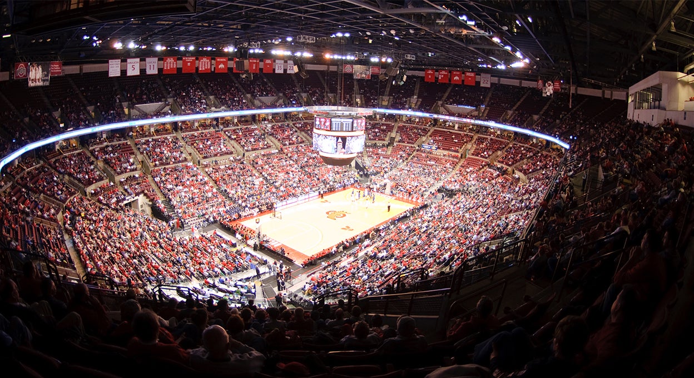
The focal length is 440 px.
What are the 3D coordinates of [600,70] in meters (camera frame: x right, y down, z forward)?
(15.03, -7.03, 26.16)

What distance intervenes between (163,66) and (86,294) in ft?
122

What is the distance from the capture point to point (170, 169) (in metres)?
38.4

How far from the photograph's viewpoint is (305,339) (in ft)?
23.0

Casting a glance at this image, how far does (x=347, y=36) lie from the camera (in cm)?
3672

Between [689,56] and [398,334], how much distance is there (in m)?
22.1

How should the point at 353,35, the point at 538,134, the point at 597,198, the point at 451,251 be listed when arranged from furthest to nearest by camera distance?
1. the point at 538,134
2. the point at 353,35
3. the point at 451,251
4. the point at 597,198

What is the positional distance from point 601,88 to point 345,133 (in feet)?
77.9

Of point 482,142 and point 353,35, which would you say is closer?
point 353,35

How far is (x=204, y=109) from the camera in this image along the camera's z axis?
4647 cm

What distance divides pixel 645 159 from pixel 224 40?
32861 millimetres

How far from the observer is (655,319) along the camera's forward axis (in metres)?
3.97

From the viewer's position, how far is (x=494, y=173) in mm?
42500

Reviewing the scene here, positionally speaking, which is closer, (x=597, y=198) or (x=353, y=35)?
(x=597, y=198)

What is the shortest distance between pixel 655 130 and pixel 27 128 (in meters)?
36.0

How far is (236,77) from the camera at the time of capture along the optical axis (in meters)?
53.5

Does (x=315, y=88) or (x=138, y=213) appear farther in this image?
(x=315, y=88)

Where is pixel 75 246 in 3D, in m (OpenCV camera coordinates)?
(-12.95, 2.75, 21.11)

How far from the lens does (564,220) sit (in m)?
12.9

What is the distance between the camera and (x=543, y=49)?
2230cm

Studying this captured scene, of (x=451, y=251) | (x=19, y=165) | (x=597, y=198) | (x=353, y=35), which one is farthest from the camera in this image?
(x=353, y=35)

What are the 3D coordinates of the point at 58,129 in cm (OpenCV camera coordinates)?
(-2104, -436, 3225)

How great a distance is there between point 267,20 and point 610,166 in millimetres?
21366
